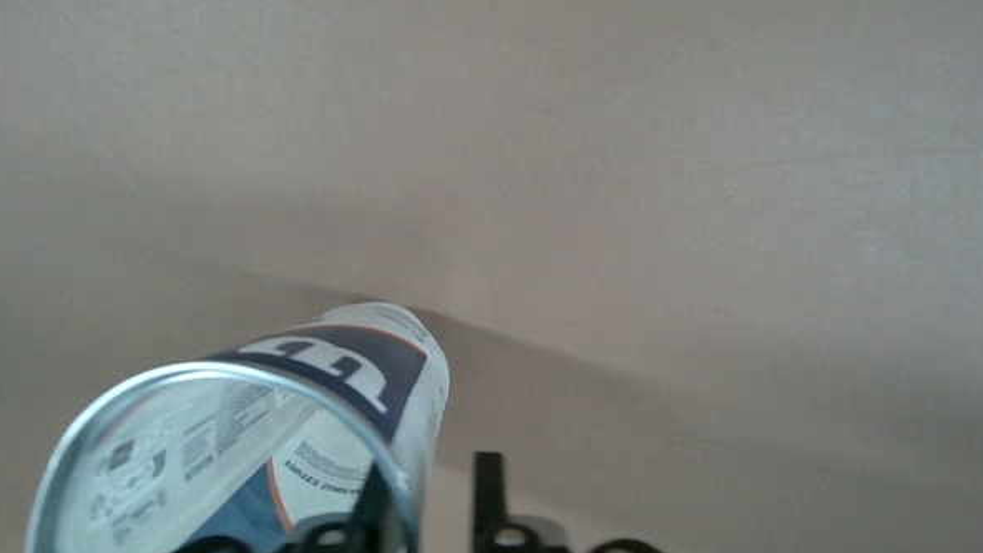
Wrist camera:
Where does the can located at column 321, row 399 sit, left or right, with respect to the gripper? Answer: Left.
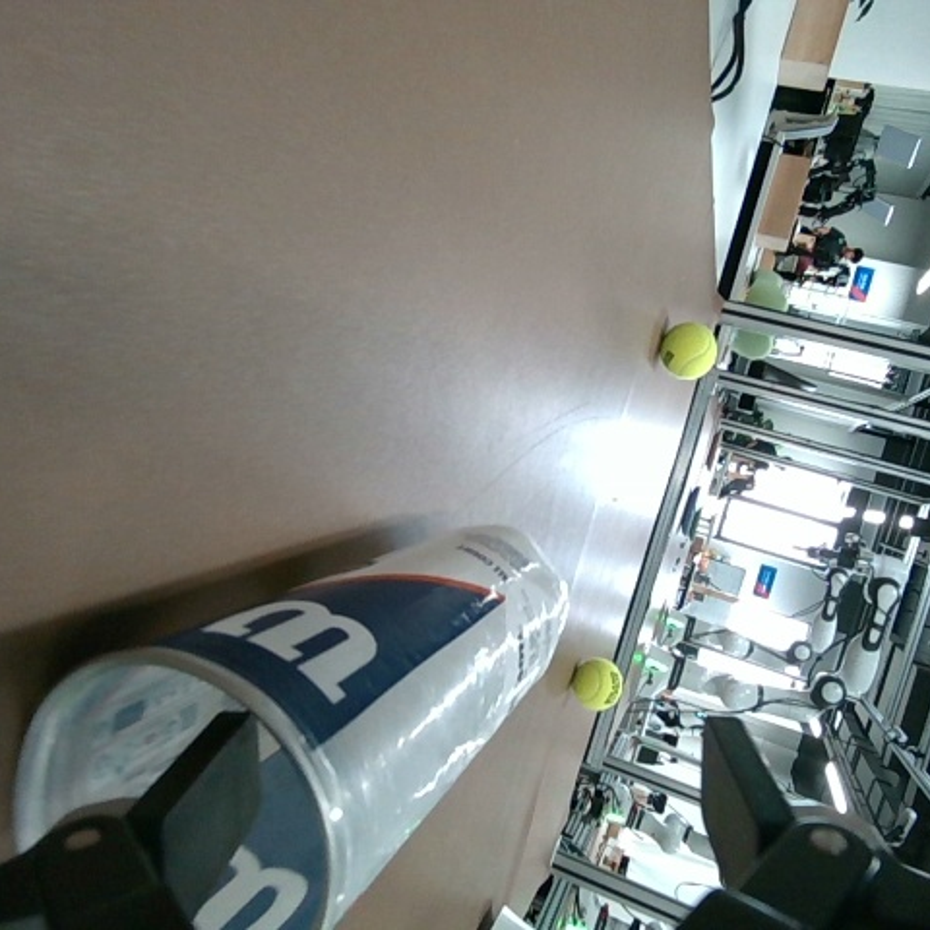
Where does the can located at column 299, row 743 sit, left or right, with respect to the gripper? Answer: Left.
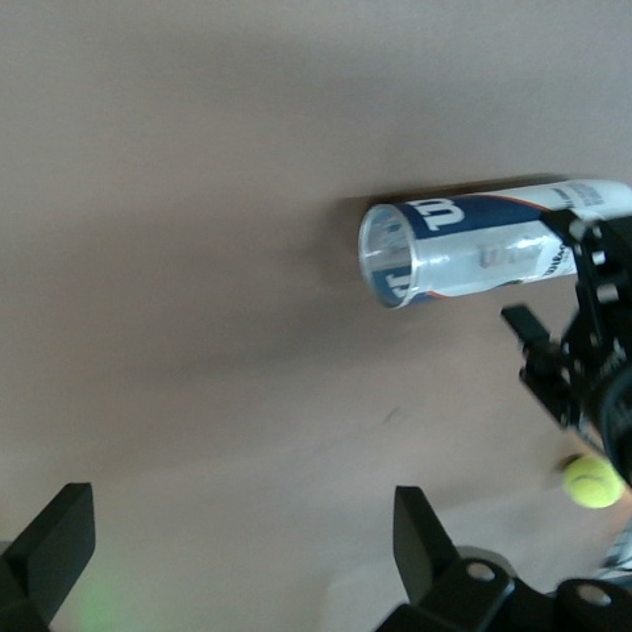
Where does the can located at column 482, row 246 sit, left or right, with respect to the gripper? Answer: Right.
